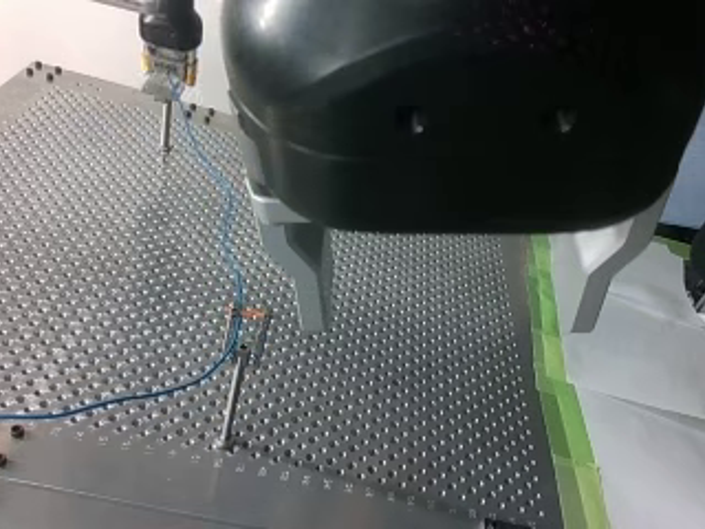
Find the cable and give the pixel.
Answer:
[225,210]

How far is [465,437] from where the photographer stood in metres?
0.687

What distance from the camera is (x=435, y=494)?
0.624 m

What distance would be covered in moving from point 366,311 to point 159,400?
0.271m

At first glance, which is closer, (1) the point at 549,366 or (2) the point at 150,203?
(1) the point at 549,366

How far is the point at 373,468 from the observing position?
2.073 feet

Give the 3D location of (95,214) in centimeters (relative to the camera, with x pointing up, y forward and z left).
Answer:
(5.9, 83.6, 30.9)

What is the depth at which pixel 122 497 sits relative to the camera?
556 mm

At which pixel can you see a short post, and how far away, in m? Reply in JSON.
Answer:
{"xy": [164, 124], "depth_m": 0.977}

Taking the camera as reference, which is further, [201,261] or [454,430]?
[201,261]

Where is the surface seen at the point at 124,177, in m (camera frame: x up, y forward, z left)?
(0.114, 0.912, 0.300)

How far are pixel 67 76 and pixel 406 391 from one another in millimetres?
757

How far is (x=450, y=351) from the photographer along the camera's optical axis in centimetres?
78.8

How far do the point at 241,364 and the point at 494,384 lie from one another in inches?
12.93

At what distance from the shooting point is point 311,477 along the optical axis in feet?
1.999

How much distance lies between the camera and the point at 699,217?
1177 millimetres

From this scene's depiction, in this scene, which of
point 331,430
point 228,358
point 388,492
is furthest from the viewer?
point 228,358

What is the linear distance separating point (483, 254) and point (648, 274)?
29.6cm

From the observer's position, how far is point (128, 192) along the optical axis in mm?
887

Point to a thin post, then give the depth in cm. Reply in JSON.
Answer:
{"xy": [241, 364], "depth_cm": 56.5}
